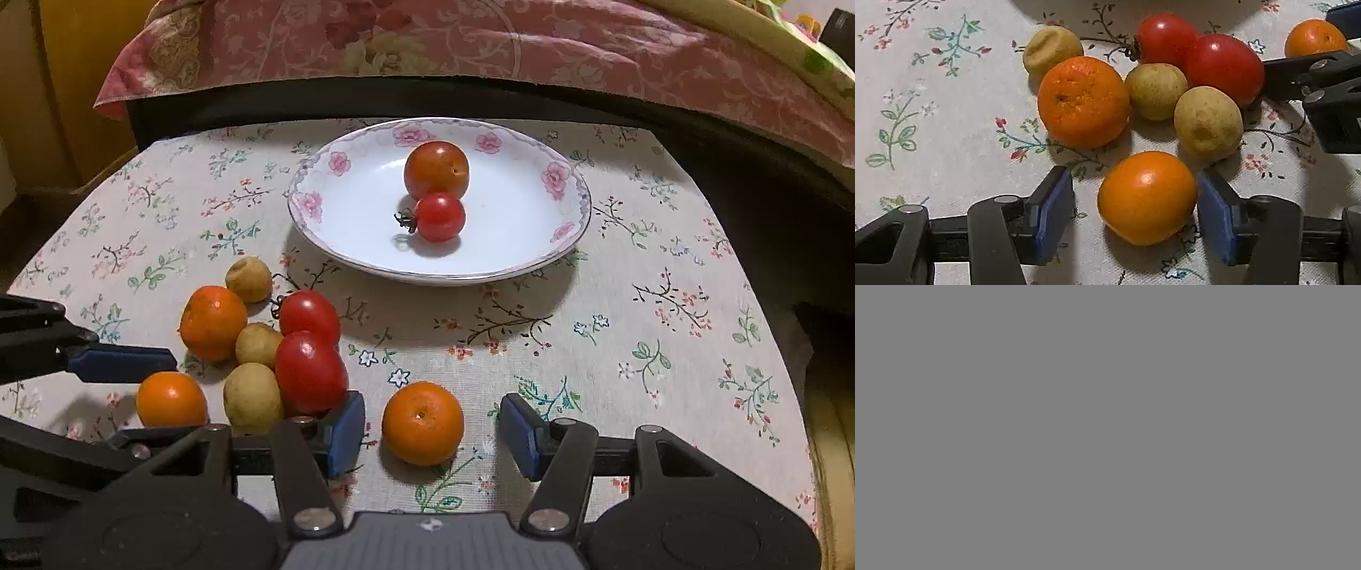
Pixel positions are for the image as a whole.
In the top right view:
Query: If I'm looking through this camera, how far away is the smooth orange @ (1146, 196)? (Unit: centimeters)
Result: 13.5 cm.
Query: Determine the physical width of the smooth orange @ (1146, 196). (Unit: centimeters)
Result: 3.3 cm.
